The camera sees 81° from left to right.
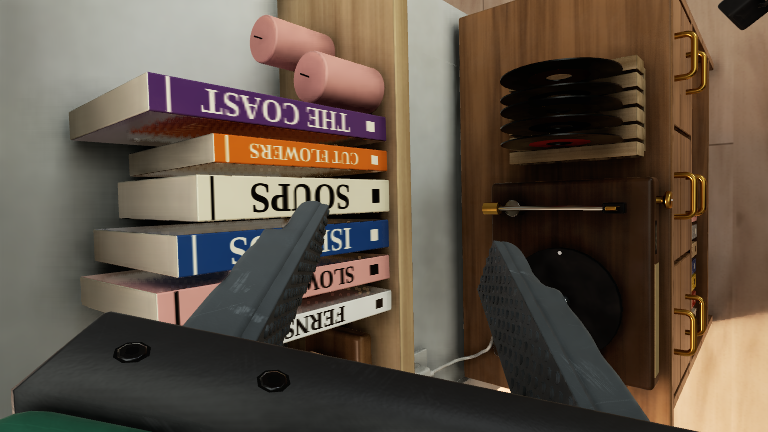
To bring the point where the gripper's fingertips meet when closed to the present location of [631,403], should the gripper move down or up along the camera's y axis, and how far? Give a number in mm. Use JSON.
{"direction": "down", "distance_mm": 27}

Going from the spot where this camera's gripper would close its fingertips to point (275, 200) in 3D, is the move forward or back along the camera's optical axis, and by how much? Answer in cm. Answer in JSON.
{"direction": "forward", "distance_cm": 18.8}

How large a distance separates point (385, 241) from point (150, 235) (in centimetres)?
22.8

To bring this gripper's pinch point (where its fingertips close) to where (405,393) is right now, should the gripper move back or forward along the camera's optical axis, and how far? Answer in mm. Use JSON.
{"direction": "back", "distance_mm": 116}

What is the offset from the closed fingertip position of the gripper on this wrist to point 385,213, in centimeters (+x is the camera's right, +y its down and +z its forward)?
(-0.7, -1.6, 30.5)

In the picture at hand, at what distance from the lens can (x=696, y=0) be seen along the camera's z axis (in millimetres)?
1296

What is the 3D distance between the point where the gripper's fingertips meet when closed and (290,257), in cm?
6.6

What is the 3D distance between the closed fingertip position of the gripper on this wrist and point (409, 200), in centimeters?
31.0

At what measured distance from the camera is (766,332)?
1226 mm

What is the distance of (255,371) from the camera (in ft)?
0.219

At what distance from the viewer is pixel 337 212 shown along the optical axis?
42.7 centimetres

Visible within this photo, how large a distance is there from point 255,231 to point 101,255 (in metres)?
0.164

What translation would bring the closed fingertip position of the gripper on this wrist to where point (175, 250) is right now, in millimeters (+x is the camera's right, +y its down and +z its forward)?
(-154, 11, 129)

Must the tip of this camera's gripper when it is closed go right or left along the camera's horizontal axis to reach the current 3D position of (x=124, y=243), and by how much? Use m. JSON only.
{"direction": "left", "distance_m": 0.224}

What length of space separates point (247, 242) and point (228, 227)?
55 millimetres

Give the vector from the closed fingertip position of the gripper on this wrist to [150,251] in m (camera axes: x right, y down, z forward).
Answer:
(-0.185, 0.013, 0.156)

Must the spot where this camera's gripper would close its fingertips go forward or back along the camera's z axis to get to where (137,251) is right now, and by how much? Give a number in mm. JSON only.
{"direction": "forward", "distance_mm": 172}

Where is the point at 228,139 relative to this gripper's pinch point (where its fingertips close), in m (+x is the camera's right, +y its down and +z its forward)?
(-0.127, -0.072, 0.157)

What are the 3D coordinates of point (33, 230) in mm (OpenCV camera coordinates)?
(-313, 13, 402)

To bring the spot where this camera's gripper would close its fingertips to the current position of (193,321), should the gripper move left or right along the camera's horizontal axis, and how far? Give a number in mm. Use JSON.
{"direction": "left", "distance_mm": 47}
